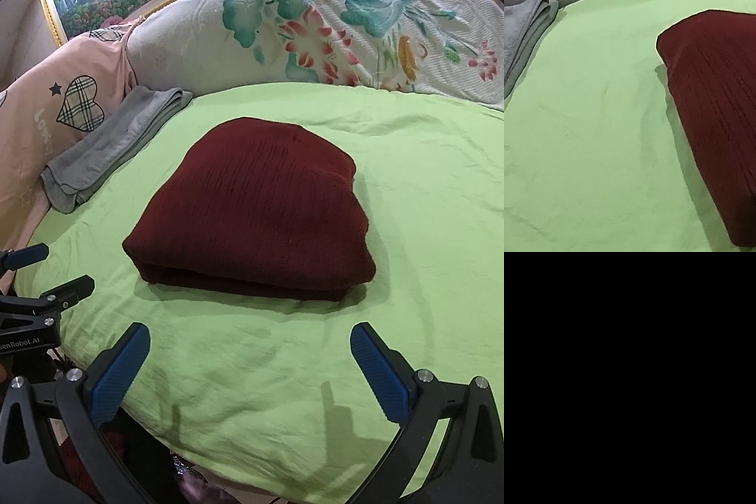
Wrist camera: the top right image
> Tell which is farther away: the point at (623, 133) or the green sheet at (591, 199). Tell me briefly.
The point at (623, 133) is further away.
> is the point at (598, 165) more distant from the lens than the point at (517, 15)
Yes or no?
No.
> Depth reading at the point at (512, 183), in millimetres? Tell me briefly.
It's 296 mm away.
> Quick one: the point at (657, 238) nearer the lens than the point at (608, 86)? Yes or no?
Yes.
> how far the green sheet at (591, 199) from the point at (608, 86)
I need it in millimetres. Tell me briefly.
Best guess: 170 mm.
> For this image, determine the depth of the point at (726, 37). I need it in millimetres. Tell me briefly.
The point at (726, 37) sits about 245 mm away.
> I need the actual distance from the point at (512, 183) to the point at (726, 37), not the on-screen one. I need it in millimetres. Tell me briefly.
Approximately 266 mm.
